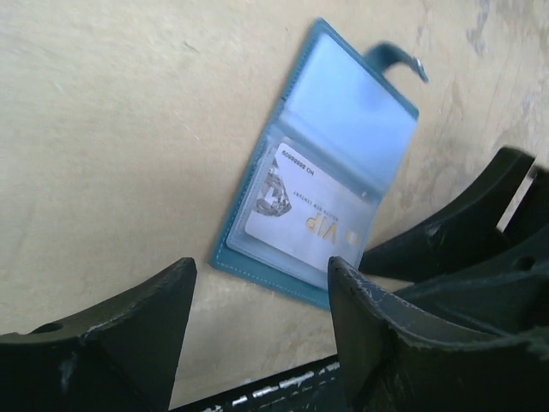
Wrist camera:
In the real world, the longest dimension of the card holder at x=321, y=171 is about 17.4 centimeters.
A grasp on the white VIP credit card requires a jaw opening of about 5.2 centimeters.
The distance from the camera to the card holder at x=321, y=171 is 19.9 centimeters.
Along the camera's viewing axis, the white VIP credit card is 19.5 centimeters out.
